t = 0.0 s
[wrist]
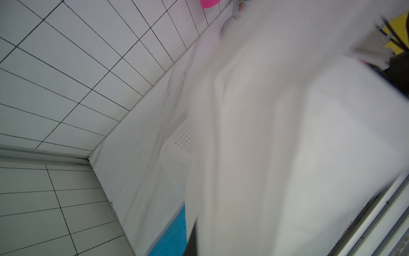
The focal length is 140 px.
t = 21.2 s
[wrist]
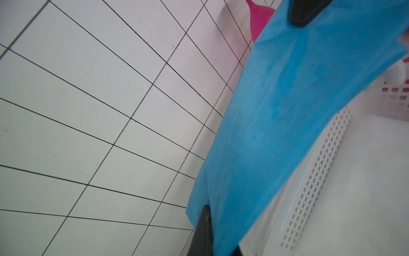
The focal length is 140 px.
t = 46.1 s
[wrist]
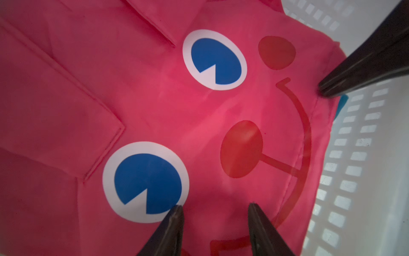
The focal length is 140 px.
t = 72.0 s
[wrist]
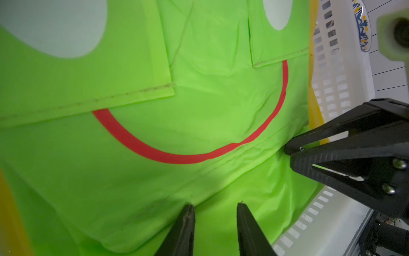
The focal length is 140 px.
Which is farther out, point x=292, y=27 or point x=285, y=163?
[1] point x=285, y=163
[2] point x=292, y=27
1
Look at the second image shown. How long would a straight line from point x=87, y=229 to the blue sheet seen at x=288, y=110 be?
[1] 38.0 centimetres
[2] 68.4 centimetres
1
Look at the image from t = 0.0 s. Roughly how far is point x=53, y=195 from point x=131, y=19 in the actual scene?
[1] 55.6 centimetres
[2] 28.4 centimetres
1
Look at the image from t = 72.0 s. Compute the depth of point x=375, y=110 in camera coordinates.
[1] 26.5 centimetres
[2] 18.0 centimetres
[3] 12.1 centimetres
3
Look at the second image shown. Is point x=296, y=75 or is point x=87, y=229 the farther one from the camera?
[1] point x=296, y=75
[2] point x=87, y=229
2
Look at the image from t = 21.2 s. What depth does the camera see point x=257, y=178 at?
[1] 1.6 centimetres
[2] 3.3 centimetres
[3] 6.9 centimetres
3
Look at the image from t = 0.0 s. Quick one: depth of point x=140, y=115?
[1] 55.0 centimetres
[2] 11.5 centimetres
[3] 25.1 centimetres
1
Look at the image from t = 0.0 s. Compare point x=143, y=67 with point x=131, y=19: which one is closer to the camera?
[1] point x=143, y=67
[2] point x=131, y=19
2
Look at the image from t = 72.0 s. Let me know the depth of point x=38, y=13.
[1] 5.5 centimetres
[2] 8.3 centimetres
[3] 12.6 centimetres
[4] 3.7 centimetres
1
